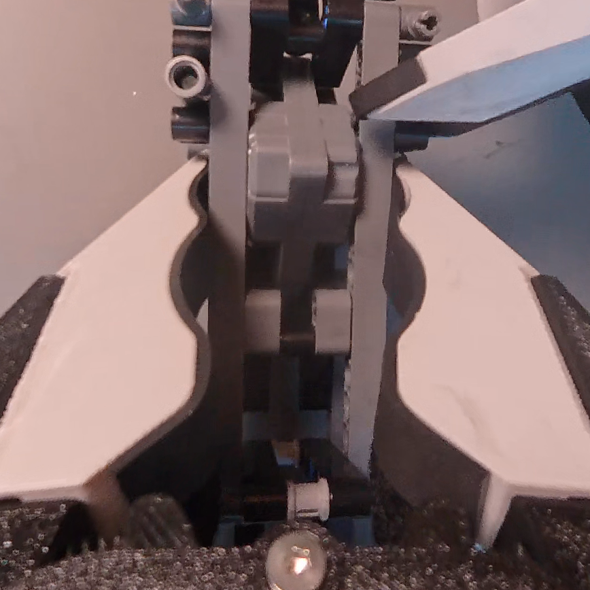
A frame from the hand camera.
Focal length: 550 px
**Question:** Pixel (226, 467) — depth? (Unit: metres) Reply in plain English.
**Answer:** From the viewpoint of this photo, pixel (226, 467) is 0.126 metres away.

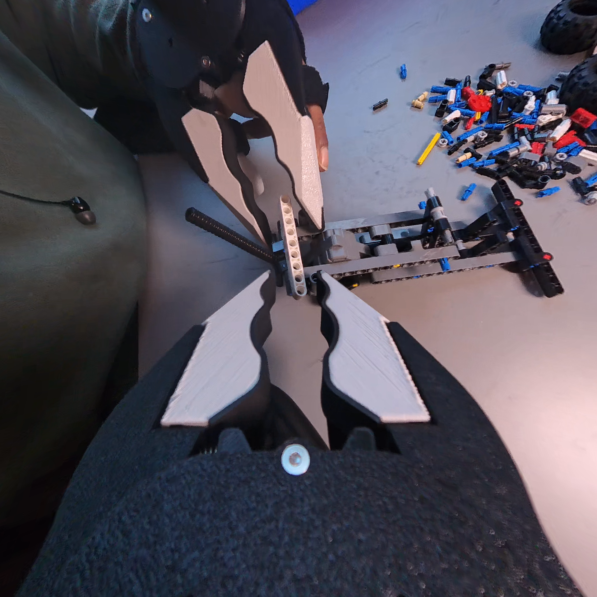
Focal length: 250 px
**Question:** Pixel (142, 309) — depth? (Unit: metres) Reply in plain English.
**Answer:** From the viewpoint of this photo, pixel (142, 309) is 0.240 metres away.

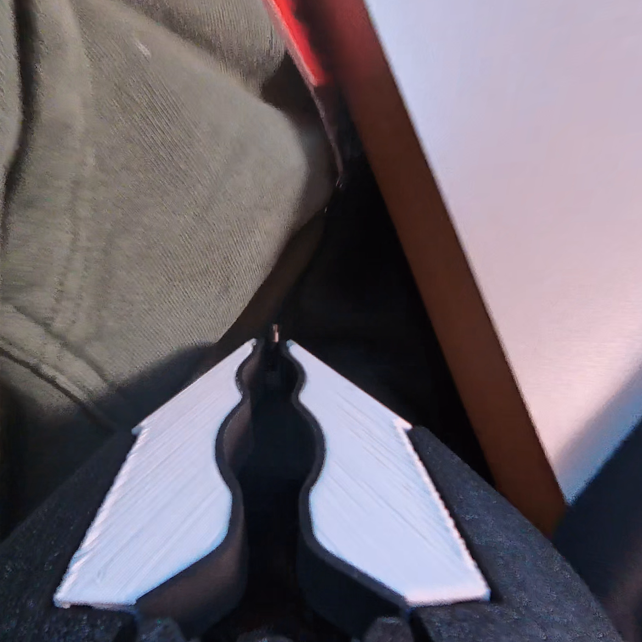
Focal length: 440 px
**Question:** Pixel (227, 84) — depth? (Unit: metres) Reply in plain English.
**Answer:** From the viewpoint of this photo, pixel (227, 84) is 0.132 metres away.

